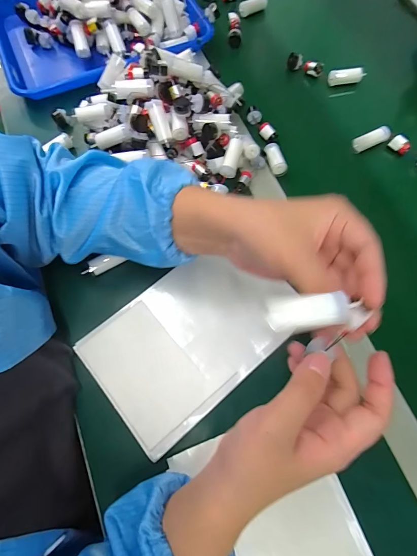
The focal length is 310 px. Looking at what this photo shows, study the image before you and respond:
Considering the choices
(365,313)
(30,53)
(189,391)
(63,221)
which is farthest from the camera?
(30,53)

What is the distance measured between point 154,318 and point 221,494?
19.5cm

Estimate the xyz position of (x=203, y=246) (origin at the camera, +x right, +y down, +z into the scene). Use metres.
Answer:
(-0.005, -0.029, 0.286)

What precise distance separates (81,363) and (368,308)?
0.295 metres

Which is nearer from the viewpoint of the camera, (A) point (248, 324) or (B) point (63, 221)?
(B) point (63, 221)

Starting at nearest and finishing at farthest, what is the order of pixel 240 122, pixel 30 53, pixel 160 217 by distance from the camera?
pixel 160 217
pixel 240 122
pixel 30 53

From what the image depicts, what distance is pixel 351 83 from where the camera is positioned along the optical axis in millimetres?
523

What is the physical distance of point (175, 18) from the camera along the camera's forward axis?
0.521m

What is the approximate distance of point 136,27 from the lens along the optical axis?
1.676 feet

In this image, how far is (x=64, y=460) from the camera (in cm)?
30.3

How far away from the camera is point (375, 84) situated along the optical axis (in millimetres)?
728

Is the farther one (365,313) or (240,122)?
(240,122)

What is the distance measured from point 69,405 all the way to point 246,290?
0.754ft

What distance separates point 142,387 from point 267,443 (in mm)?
179

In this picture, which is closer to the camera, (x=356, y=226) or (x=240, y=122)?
(x=356, y=226)

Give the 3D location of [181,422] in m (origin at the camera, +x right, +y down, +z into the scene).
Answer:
(-0.028, 0.151, 0.328)

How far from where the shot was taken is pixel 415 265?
2.469 ft

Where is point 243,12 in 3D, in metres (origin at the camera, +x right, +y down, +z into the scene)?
(0.064, -0.486, 0.574)

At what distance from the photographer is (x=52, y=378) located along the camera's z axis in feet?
0.992

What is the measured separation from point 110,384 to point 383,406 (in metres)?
0.262

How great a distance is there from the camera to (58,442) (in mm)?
298

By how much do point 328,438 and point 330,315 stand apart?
0.092 metres

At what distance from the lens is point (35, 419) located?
27.0cm
